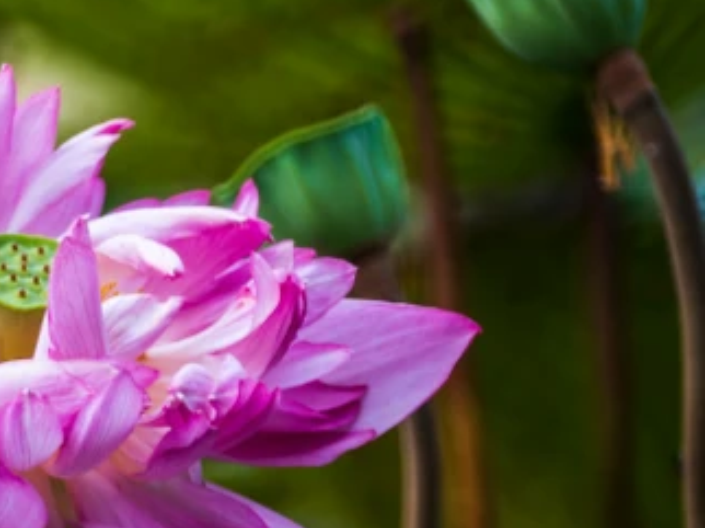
Operator: Estimate the real-world distance between the lotus flower center at (x=7, y=288) and the brown stalk at (x=627, y=476).
Robot: approx 30.7cm
Operator: At what distance from the camera does the lotus flower center at (x=7, y=288) appear?
Robot: I'd say 58.0cm.
